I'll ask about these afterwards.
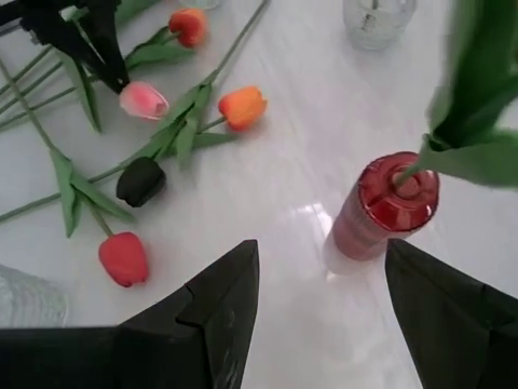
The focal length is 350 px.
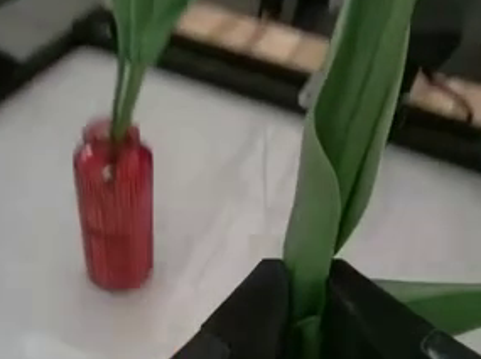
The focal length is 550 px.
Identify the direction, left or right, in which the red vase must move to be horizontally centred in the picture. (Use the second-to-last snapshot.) Left
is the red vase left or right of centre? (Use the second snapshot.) Left
